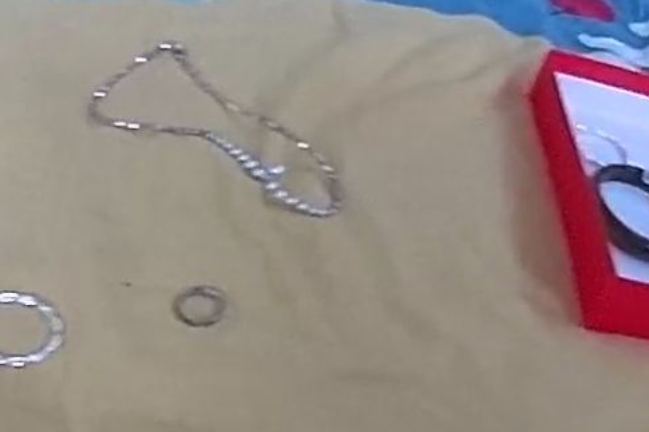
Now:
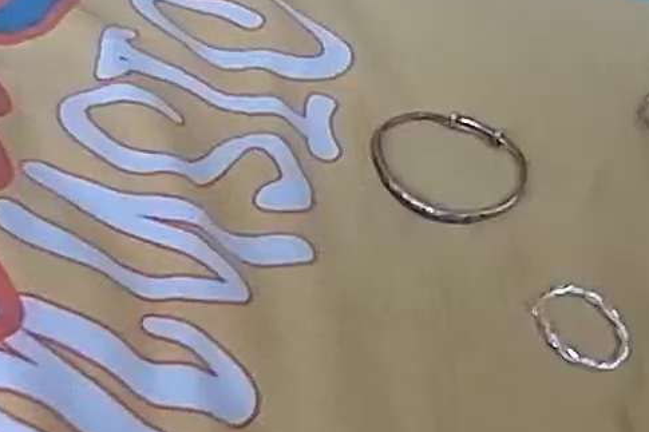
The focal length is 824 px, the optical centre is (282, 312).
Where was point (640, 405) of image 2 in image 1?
[73, 385]
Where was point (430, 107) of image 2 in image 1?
out of view
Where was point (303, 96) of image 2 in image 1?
out of view
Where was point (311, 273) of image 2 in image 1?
out of view
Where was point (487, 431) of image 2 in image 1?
out of view
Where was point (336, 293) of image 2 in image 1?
out of view
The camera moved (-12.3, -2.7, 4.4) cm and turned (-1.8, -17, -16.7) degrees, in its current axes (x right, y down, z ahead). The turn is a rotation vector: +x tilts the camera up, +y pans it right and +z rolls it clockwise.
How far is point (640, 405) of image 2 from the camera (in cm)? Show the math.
In image 1: (73, 385)
Lens distortion: too large to triangulate
Depth ≈ 28.4 cm
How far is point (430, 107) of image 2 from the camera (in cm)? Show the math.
In image 1: out of view, so can't triangulate
Depth ≈ 37.1 cm
